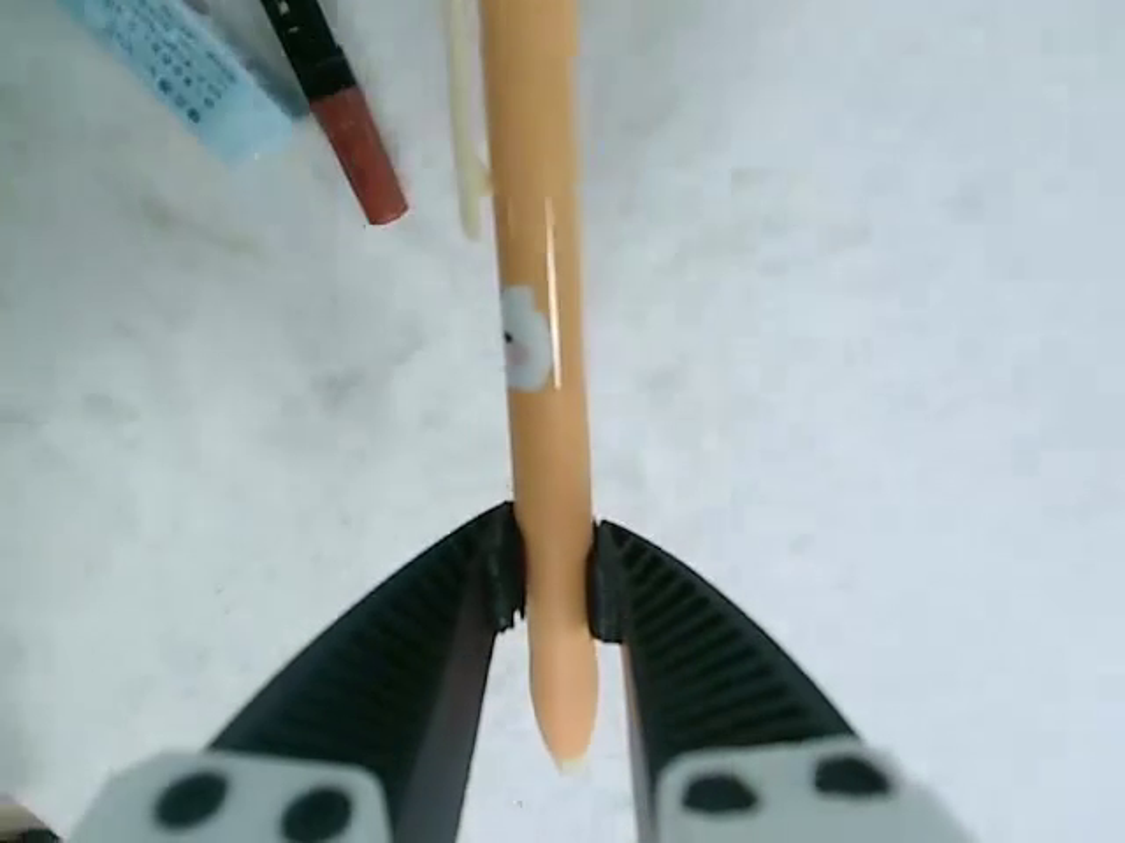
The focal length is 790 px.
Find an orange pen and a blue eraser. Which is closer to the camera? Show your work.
Orange pen: pixel (529, 36), depth ≈ 10.5 cm
Blue eraser: pixel (162, 39), depth ≈ 14.8 cm
Compare the depths: 10.5 < 14.8
Closer: orange pen
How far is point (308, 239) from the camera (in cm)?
17.8
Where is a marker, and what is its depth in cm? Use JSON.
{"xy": [322, 69], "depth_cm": 15.4}
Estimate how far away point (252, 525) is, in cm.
20.5
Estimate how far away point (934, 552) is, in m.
0.214
